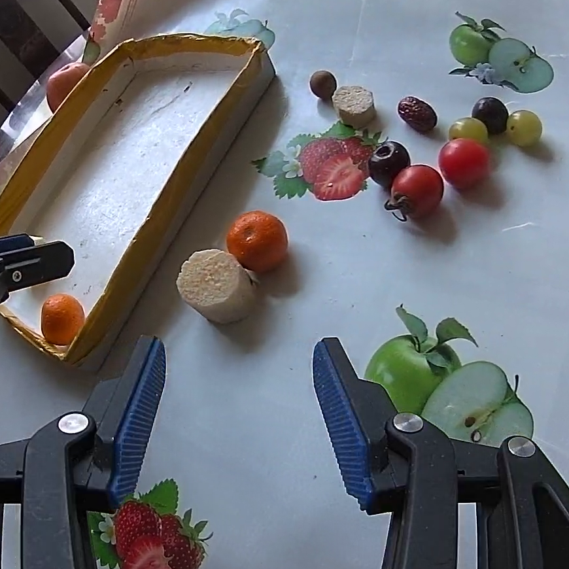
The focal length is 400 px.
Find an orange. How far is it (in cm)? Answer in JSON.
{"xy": [258, 242], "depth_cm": 22.9}
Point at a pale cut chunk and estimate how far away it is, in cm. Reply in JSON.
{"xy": [215, 284], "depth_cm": 22.2}
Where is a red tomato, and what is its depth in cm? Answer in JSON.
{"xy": [462, 157], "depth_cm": 20.4}
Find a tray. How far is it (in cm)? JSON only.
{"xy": [113, 174], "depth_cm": 35.4}
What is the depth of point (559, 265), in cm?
16.7
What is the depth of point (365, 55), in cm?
30.0
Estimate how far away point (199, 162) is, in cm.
28.0
